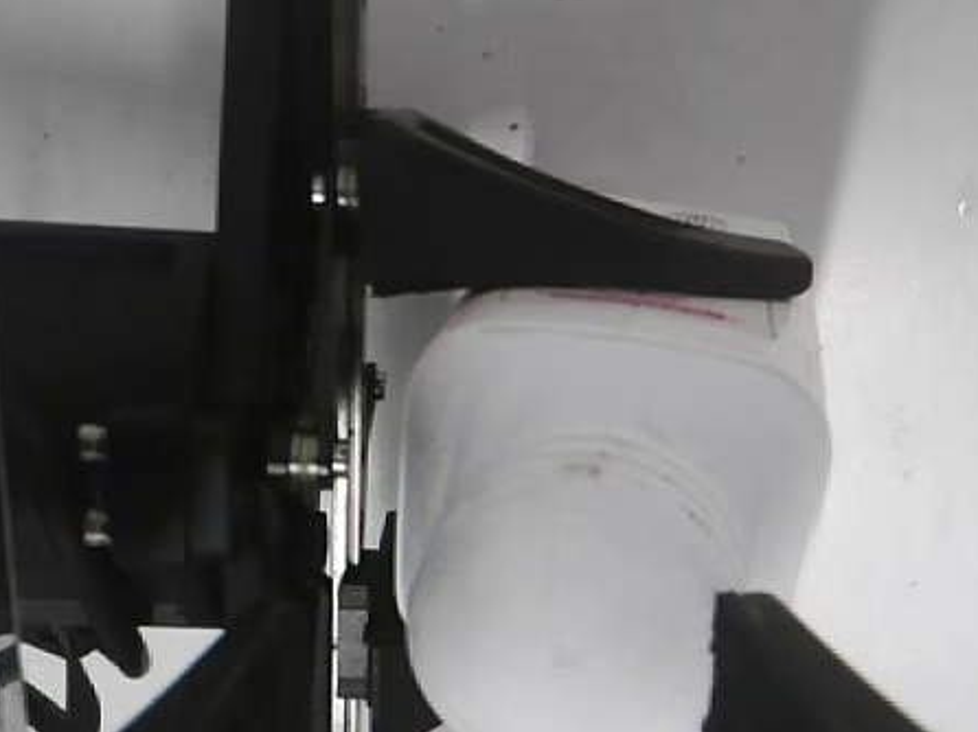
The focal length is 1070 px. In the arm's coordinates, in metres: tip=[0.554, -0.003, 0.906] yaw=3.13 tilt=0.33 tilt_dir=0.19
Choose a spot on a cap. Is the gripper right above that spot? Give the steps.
Cap: pixel (573, 647)
Going straight down, the gripper lands at: (517, 665)
Gap right in the picture ≈ 0.006 m
Gap up in the picture ≈ 0.003 m
Picture right, in the arm's axes = (cos(yaw), sin(yaw)) = (cos(3.13), sin(3.13)) = (-1.000, 0.012)
Picture up, in the arm's axes = (-sin(yaw), cos(yaw)) = (-0.012, -1.000)
Move = gap right × picture right + gap up × picture up = 0.006 × (-1.000, 0.012) + 0.003 × (-0.012, -1.000) = (-0.006, -0.003) m
Target = tip + move = (0.554, -0.003) + (-0.006, -0.003) = (0.548, -0.006) m
Length of the move = √((-0.006)² + (-0.003)²) = 0.007 m
Lined up (within 0.02 m)? 0.007 < 0.02, so yes
